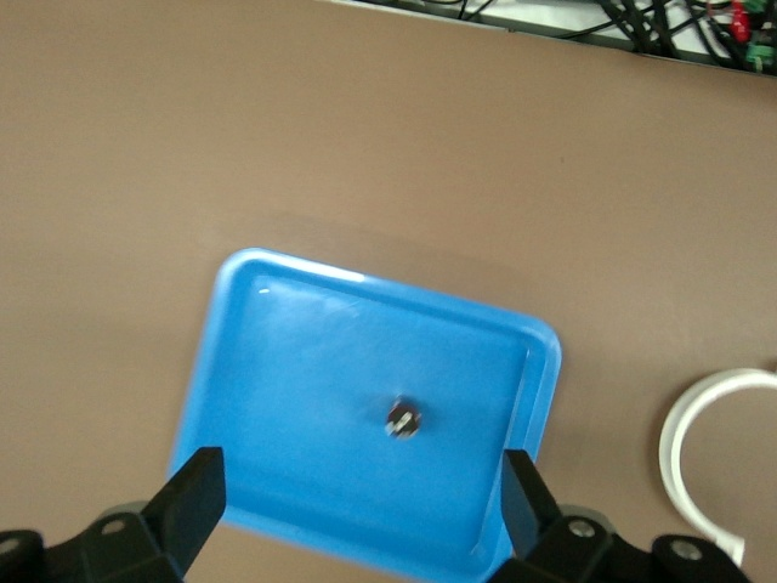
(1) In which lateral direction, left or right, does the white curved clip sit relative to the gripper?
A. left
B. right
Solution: B. right
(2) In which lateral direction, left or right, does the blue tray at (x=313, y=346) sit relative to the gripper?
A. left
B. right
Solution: A. left
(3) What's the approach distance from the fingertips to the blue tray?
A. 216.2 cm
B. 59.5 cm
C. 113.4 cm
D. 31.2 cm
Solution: D. 31.2 cm
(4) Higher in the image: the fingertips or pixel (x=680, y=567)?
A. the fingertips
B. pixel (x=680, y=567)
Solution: A. the fingertips
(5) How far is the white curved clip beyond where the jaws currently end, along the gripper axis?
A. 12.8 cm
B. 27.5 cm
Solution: B. 27.5 cm
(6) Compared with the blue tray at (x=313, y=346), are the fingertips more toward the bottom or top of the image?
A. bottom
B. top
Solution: A. bottom
